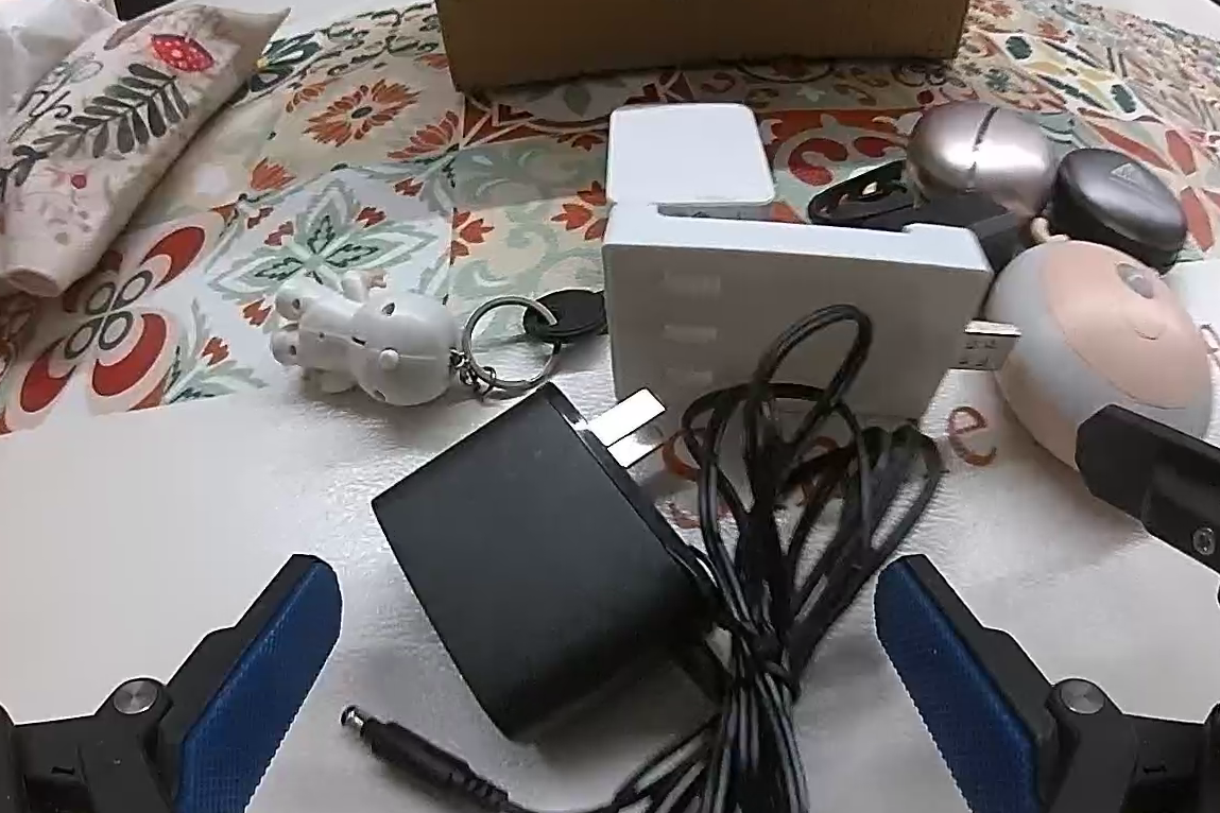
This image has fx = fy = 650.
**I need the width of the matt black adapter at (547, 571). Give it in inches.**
Approx. 1.6 inches.

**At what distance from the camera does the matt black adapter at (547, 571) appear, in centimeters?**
Approx. 9.7 centimeters.

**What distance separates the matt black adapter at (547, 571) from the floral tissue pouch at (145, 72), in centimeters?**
Approx. 28.5 centimeters.

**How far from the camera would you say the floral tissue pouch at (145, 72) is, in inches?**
Approx. 8.5 inches.

